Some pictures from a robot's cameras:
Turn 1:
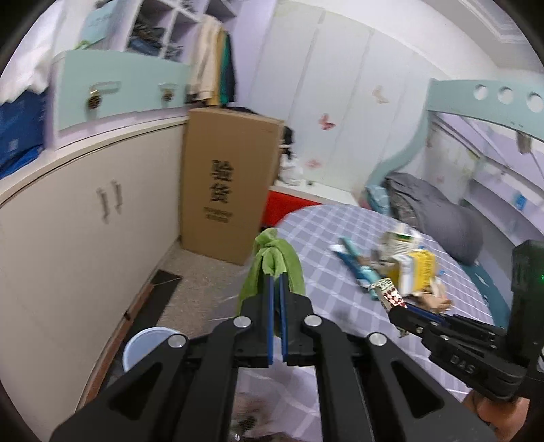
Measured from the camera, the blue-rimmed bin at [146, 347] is 52 cm away.
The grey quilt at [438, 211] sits 103 cm from the camera.
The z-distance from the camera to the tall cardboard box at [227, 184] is 98 cm.
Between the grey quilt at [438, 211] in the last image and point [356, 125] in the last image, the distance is 87 cm.
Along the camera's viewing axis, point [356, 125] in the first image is 137 cm out.
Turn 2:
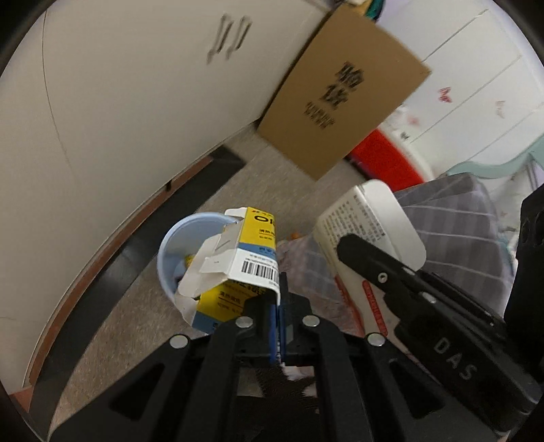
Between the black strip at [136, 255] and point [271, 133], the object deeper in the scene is point [271, 133].
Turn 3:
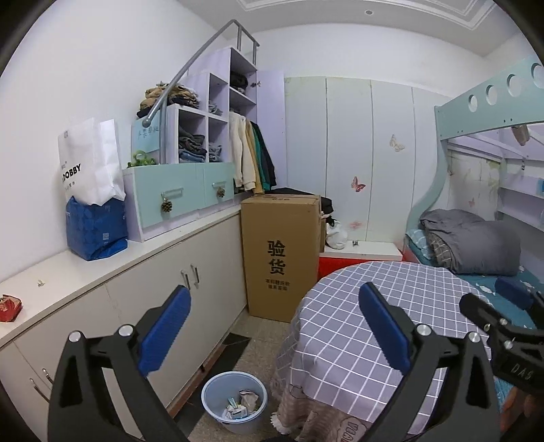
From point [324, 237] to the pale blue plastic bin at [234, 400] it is 126 cm.
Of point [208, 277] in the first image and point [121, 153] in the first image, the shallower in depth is point [121, 153] in the first image.
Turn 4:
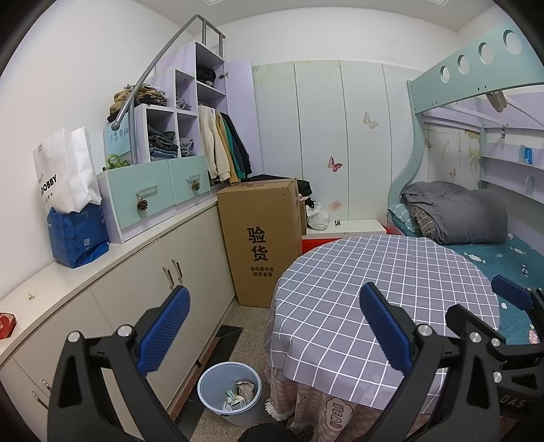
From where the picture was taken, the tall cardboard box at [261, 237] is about 122 cm away.
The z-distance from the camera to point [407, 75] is 119 cm.
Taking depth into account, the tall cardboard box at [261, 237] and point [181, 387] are 96 cm apart.
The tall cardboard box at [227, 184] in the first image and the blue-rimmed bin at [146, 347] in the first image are 79 cm apart.
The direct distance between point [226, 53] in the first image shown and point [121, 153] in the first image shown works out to 86 cm.
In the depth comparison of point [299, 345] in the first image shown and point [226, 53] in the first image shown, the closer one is point [299, 345] in the first image shown.
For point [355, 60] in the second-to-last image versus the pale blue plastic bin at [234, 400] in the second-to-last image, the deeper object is point [355, 60] in the second-to-last image.
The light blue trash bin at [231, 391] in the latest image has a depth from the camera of 72 cm.
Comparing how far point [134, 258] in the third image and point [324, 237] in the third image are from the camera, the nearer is point [134, 258] in the third image.
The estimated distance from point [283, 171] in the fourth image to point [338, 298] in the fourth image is 149 cm.
